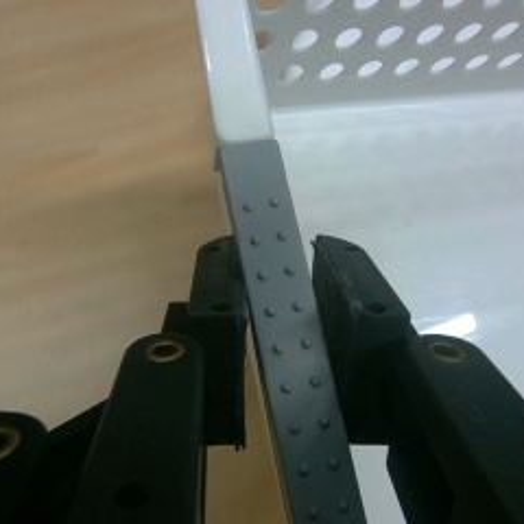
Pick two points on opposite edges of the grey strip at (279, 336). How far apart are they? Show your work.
Real size ≈ 1.1 cm
Edges: (257, 342), (318, 328)
Size in the image = sqrt((318 - 257)^2 + (342 - 328)^2) = 63 px
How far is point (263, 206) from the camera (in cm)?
9.2
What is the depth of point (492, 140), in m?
0.20
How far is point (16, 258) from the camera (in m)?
0.24
